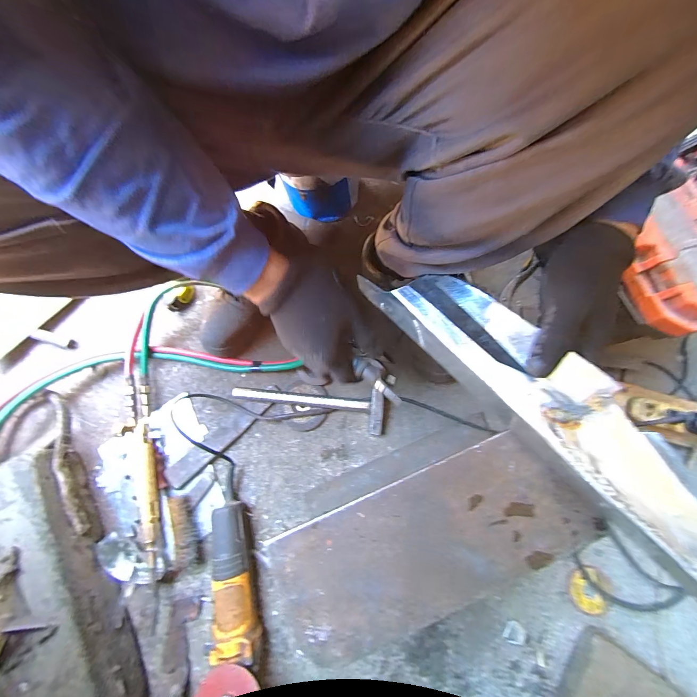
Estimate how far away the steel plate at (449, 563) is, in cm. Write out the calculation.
Opposite edges: (271, 618), (564, 483)
Physical size ≈ 31.5 cm
Apparent size = √((564 - 271)² + (618 - 483)²) = 323 px
Focal length ≈ 300 px
Depth = focal length · physical size / apparent size = 300 · 31.5 / 323 = 29.3 cm
